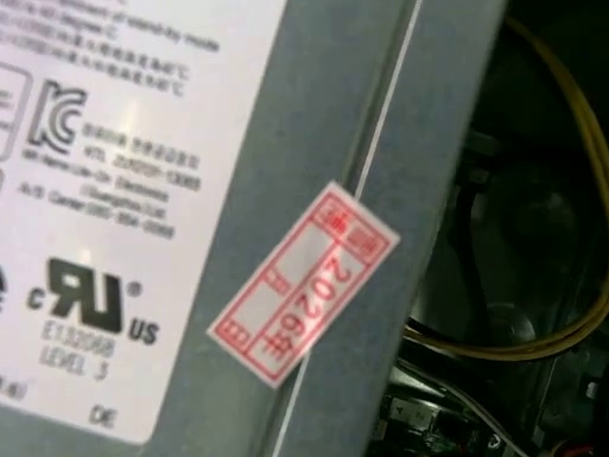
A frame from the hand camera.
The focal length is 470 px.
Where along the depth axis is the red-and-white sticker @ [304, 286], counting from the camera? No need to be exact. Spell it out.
Thirty-six millimetres
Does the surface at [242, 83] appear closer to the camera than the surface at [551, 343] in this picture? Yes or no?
Yes
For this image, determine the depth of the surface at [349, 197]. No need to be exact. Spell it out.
Thirty-six millimetres
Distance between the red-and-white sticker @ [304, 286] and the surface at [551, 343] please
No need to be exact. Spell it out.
One hundred thirteen millimetres
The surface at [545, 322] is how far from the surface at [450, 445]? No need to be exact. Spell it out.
Sixty-three millimetres
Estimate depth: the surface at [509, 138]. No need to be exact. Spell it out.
One hundred eighty-six millimetres
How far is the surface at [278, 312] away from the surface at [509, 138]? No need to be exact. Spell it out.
One hundred seventy-six millimetres
